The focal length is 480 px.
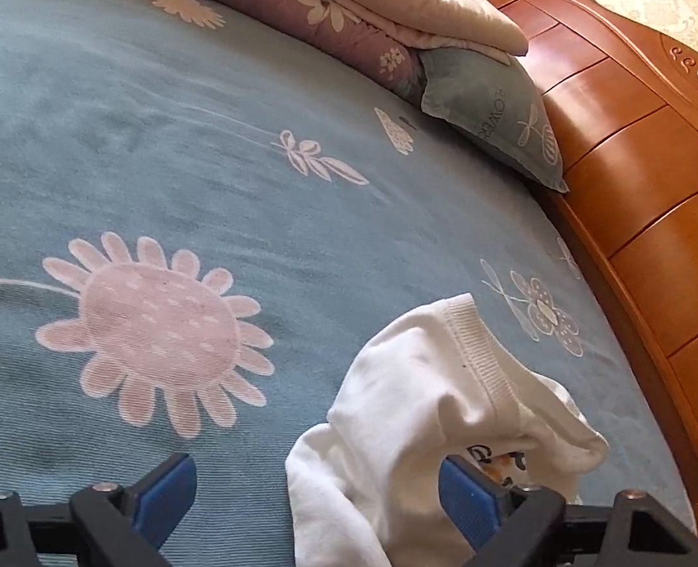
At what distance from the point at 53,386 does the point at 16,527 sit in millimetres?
152

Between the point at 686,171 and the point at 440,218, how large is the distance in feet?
2.362

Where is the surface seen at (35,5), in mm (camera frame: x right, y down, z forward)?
(-351, -344, 406)

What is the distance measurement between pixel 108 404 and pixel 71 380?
2.2cm

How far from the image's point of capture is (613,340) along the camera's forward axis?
84.2cm

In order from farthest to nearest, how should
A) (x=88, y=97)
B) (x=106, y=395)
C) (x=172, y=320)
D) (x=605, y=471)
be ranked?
(x=605, y=471) > (x=88, y=97) > (x=172, y=320) > (x=106, y=395)

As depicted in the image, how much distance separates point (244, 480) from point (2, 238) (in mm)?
196

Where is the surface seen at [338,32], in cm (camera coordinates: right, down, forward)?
(-1.3, -50.1, 86.6)

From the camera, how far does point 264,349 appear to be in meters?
0.300

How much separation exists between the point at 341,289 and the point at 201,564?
24.8cm

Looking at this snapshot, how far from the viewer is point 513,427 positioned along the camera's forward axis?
0.198m

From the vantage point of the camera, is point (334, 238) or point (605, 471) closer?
point (334, 238)

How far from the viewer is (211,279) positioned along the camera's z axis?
31.3 centimetres

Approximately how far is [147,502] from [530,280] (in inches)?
27.92

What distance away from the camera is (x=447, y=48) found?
96.8cm

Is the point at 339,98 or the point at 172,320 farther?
the point at 339,98

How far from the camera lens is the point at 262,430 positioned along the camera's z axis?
0.849 feet

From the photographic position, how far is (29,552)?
0.193ft

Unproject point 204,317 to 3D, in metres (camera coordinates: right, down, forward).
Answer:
(-0.089, 0.020, 0.286)

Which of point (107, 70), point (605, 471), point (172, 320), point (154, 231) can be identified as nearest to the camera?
point (172, 320)

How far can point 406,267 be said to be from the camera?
0.484m

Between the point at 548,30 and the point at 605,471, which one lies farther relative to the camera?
the point at 548,30

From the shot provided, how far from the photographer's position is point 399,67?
943 mm
